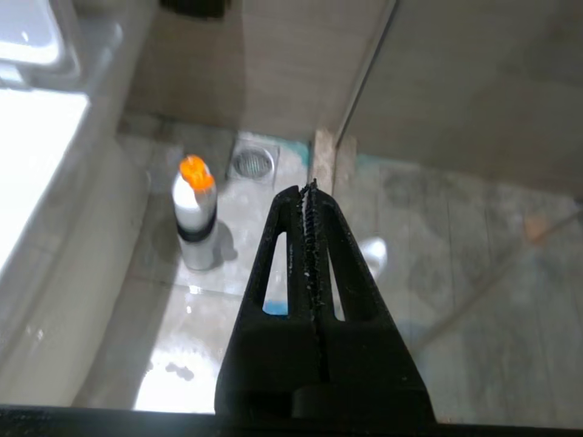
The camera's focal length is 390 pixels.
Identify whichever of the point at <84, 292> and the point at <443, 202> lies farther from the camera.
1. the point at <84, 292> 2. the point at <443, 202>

2

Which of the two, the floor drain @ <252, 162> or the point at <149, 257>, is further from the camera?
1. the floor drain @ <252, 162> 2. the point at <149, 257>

1

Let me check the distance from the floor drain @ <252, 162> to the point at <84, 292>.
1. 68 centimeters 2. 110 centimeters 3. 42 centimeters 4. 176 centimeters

3

